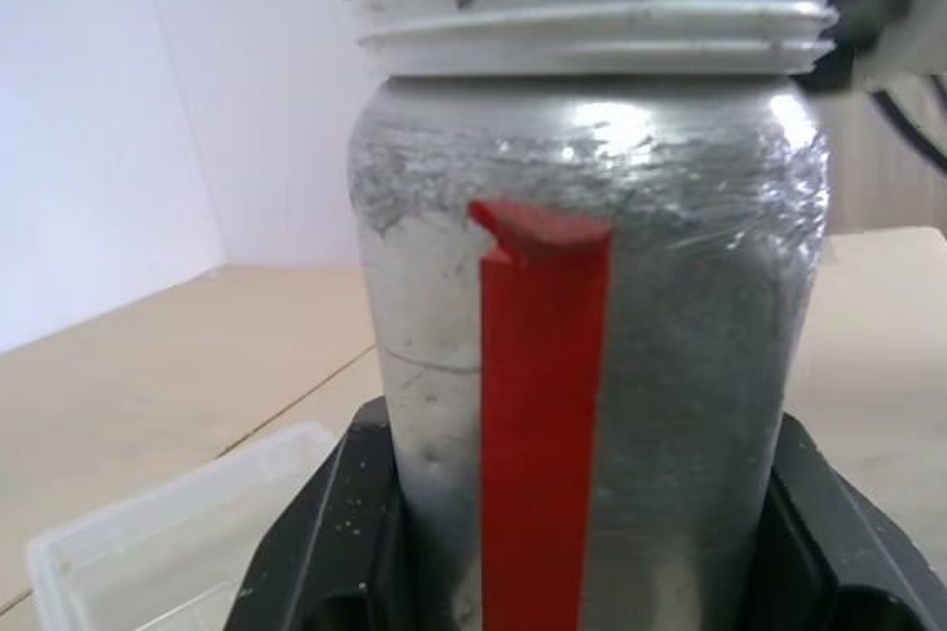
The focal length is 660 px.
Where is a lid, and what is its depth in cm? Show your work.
Location: (431, 22)
Endpoints: (358, 21), (833, 21)
Size in pixels = 833 − 358 = 475 px
Physical size ≈ 4.3 cm
Distance = focal length × physical size ÷ size in pixels = 660 × 4.3 ÷ 475 = 6.0 cm
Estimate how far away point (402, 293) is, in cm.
6.1
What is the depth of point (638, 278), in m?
0.06
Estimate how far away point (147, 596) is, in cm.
24.0
